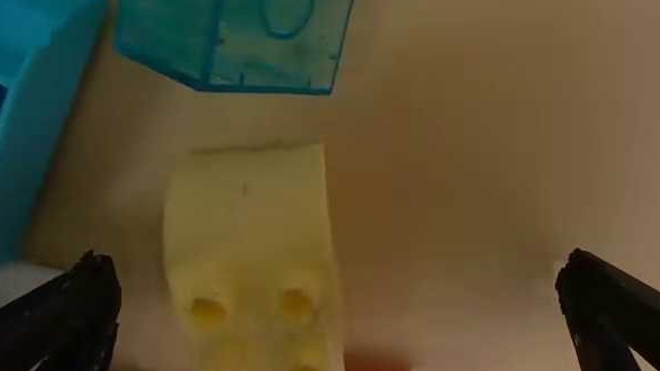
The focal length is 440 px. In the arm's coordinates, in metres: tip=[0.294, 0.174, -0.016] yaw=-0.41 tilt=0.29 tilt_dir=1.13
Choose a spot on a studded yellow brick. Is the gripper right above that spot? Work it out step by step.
Studded yellow brick: pixel (250, 224)
Going straight down, the gripper lands at: (331, 280)
Gap right in the picture ≈ -0.018 m
Gap up in the picture ≈ 0.013 m
Picture right, in the arm's axes = (cos(yaw), sin(yaw)) = (cos(-0.41), sin(-0.41)) = (0.917, -0.399)
Picture up, in the arm's axes = (-sin(yaw), cos(yaw)) = (0.399, 0.917)
Move = gap right × picture right + gap up × picture up = -0.018 × (0.917, -0.399) + 0.013 × (0.399, 0.917) = (-0.011, 0.019) m
Target = tip + move = (0.294, 0.174) + (-0.011, 0.019) = (0.283, 0.193) m
Distance to move = √((-0.011)² + 0.019²) = 0.022 m
Lined up (within 0.02 m)? 0.022 ≥ 0.02, so no
